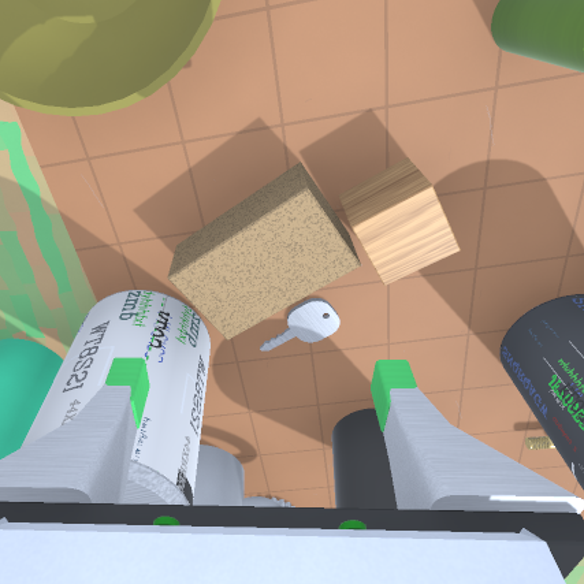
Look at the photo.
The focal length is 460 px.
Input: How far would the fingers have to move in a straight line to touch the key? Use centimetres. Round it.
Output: around 13 cm
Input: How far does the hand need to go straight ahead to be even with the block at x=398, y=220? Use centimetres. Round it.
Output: around 8 cm
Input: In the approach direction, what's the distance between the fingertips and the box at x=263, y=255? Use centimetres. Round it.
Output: around 8 cm
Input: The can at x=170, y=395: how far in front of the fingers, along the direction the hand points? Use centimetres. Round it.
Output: around 4 cm
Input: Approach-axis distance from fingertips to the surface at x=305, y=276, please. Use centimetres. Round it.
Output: around 8 cm
